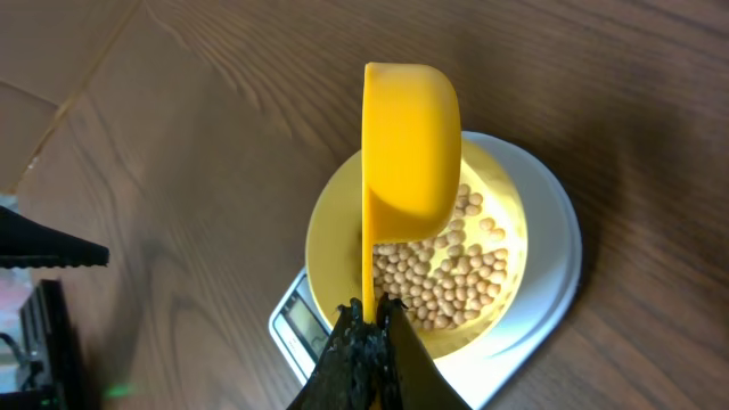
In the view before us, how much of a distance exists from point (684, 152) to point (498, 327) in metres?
0.145

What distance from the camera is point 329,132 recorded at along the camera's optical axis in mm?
347

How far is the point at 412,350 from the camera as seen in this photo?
70 millimetres

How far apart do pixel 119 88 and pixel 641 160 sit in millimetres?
730

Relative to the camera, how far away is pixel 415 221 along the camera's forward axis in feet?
0.336

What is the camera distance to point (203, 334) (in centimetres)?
35.4

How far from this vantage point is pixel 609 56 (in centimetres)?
24.1

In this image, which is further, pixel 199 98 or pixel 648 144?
pixel 199 98

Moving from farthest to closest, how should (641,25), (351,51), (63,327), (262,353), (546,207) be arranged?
1. (63,327)
2. (351,51)
3. (262,353)
4. (641,25)
5. (546,207)

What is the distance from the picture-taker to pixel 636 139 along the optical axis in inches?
8.63

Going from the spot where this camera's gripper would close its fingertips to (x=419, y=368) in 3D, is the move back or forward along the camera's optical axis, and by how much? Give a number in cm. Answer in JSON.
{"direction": "back", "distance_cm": 3.0}

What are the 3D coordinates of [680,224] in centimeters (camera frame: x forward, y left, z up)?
(19.7, -17.2, -1.2)

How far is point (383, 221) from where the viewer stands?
0.101 meters

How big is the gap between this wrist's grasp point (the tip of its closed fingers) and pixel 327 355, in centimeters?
2.2

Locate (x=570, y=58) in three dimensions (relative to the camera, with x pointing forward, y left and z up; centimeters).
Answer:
(25.4, -14.5, 10.0)

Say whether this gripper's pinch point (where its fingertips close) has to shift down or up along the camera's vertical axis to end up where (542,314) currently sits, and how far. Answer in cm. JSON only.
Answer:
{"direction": "down", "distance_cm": 2.2}

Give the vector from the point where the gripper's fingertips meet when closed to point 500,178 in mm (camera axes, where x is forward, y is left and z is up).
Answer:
(74, -64, 46)

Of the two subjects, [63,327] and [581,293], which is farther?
[63,327]

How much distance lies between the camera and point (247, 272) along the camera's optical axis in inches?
13.71

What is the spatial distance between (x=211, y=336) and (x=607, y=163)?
13.84 inches

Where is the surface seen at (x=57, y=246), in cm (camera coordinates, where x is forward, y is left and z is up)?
(19.0, 15.7, -2.3)

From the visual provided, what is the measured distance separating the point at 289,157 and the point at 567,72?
0.802 feet

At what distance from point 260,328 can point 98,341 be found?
0.863ft

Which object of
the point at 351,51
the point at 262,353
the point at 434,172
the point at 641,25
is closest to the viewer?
the point at 434,172

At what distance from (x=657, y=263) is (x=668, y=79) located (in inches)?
4.43

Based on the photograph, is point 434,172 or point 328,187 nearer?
point 434,172

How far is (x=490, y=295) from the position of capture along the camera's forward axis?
191mm
